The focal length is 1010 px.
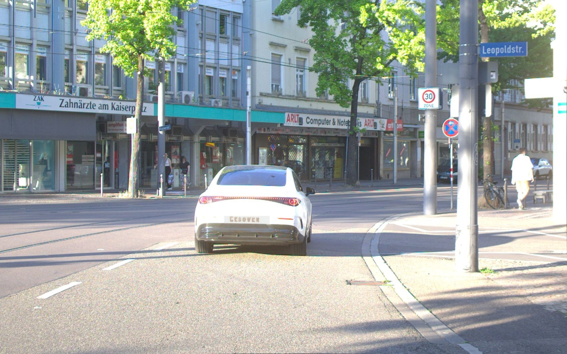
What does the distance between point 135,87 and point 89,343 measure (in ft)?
129

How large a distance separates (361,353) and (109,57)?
39.3 m

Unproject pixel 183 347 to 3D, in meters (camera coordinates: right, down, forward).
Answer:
(-0.80, 1.42, 8.32)

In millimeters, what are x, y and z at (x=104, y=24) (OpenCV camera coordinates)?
(-6927, -5795, 39622)

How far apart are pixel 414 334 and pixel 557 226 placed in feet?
53.5

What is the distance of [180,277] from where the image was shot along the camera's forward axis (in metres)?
13.5

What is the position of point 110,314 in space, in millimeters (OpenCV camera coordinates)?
(-1684, 1388, 9979)

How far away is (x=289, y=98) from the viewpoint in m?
57.4

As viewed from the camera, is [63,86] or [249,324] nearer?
[249,324]

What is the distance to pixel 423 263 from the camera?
52.8ft

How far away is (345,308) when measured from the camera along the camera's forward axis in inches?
427

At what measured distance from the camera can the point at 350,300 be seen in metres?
11.5

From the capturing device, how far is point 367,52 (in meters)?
54.2

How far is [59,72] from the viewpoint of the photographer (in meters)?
43.3

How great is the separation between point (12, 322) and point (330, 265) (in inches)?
265

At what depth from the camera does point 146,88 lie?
4732 cm

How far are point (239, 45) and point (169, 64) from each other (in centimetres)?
1221

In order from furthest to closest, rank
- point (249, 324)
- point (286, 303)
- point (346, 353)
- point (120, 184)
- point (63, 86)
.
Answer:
1. point (120, 184)
2. point (63, 86)
3. point (286, 303)
4. point (249, 324)
5. point (346, 353)

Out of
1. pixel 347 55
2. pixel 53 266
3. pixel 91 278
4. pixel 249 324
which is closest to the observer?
pixel 249 324

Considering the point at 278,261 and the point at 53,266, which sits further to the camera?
the point at 278,261

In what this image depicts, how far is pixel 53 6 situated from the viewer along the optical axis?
4294 centimetres

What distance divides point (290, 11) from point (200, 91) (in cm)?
713

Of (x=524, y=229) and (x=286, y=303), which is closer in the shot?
(x=286, y=303)
